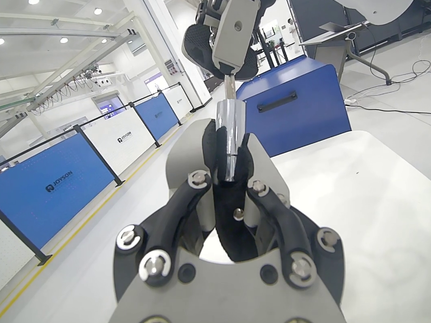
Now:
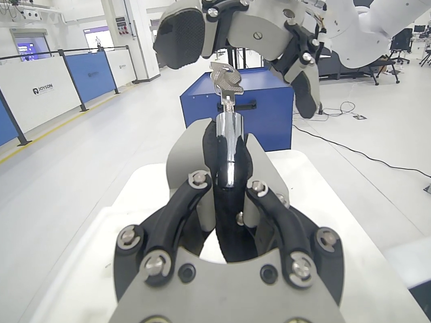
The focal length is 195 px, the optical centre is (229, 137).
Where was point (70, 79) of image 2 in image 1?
[142, 124]
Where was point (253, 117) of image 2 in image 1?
[296, 108]
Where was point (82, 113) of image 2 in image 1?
[157, 149]
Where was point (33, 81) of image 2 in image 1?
[116, 133]
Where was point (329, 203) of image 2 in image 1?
[407, 179]
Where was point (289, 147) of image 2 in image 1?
[349, 129]
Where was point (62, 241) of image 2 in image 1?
hidden
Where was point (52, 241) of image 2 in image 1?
hidden
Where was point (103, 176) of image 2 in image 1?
hidden
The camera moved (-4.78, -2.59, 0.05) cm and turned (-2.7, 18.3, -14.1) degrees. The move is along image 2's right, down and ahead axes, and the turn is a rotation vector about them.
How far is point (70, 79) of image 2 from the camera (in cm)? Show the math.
Same point in image 1: (142, 124)
Lens distortion: too large to triangulate
Depth by eye ≈ 350.4 cm
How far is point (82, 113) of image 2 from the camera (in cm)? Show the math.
Same point in image 1: (157, 149)
Lens distortion: too large to triangulate
Depth by eye ≈ 362.7 cm
